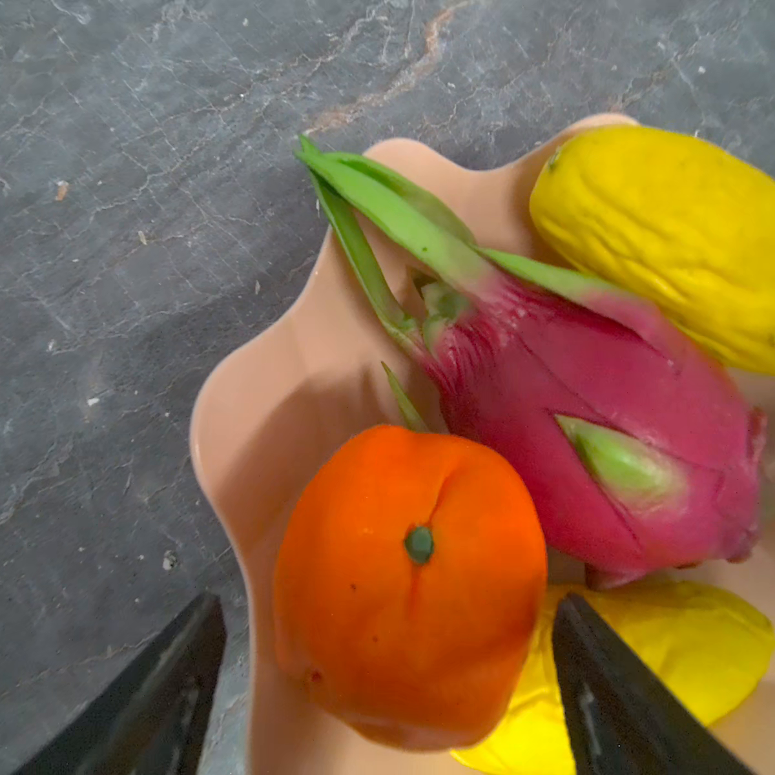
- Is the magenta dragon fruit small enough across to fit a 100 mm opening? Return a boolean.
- true
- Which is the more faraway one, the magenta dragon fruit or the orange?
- the magenta dragon fruit
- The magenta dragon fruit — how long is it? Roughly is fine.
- roughly 164 mm
